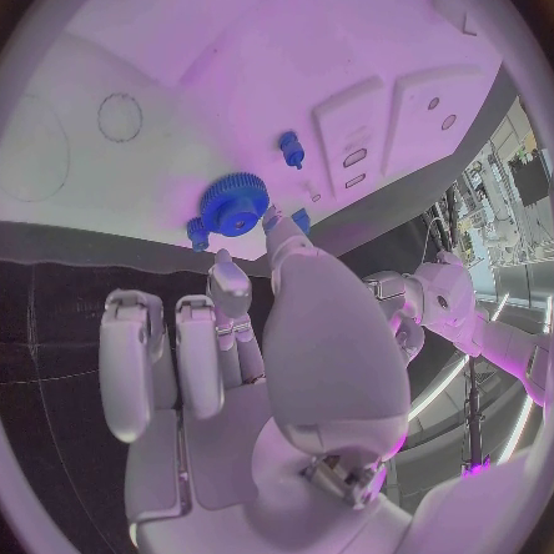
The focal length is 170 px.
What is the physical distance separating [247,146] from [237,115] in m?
0.023

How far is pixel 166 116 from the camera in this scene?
0.059 meters

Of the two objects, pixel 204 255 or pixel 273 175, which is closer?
pixel 273 175

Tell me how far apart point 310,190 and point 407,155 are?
0.124 metres

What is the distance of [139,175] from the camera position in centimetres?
7.6

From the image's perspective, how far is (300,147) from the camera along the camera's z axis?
0.100 m

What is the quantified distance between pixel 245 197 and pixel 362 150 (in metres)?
0.108

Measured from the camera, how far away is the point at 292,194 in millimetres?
170

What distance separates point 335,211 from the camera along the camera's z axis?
244 mm

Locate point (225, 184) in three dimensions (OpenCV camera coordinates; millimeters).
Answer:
(-38, -55, 113)

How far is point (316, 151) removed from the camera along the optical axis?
12.3 centimetres

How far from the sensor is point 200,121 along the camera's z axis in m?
0.071

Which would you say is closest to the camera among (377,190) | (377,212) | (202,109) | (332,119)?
(202,109)

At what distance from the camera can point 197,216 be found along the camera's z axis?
140 millimetres

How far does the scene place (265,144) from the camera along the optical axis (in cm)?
10.2

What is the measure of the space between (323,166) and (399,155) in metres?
0.092

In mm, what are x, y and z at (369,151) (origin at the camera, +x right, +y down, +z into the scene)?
(87, -94, 128)

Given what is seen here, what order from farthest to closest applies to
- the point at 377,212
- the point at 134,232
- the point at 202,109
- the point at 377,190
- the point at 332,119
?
the point at 377,212
the point at 377,190
the point at 134,232
the point at 332,119
the point at 202,109

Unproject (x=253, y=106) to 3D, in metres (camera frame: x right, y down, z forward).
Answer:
(-0.012, -0.076, 0.075)

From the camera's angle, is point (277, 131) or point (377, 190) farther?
point (377, 190)

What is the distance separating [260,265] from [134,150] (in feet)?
0.979

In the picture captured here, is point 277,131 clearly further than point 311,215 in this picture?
No

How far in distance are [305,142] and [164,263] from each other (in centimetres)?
19.7
